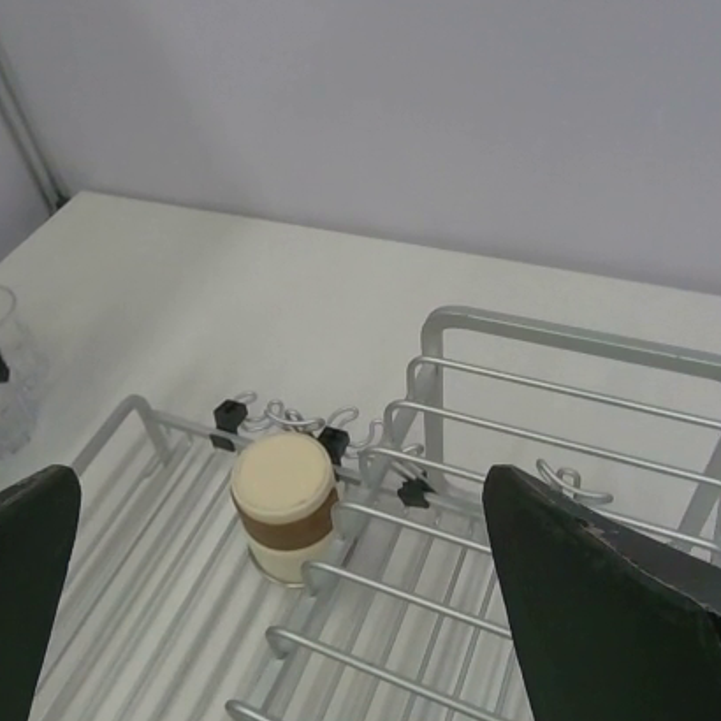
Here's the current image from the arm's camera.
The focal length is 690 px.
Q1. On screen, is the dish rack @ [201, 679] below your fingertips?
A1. yes

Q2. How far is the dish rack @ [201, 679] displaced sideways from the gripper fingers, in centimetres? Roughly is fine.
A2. left by 6 centimetres

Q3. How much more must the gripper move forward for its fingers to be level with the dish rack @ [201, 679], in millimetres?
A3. ~71 millimetres

